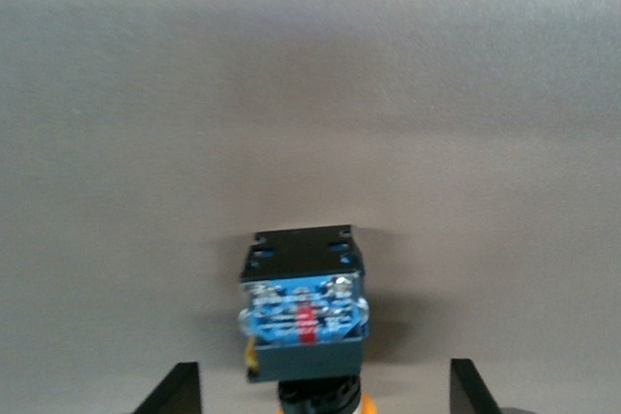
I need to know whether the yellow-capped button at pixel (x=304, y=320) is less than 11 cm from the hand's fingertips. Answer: yes
